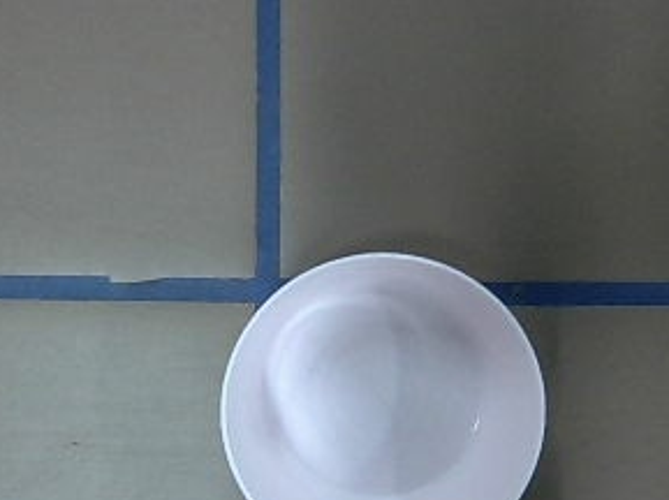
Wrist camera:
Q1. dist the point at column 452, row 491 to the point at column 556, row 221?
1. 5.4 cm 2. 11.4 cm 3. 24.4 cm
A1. 2

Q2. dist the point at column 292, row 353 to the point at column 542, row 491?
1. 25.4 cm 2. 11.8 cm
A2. 2

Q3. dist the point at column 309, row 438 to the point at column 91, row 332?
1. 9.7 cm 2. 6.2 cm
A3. 1

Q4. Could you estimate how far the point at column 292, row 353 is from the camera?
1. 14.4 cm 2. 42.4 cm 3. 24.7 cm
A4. 2

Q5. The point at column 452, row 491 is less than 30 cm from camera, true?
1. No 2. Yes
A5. 1

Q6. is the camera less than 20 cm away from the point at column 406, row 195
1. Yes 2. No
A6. 2

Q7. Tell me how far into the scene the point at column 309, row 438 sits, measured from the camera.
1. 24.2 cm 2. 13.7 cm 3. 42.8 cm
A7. 3

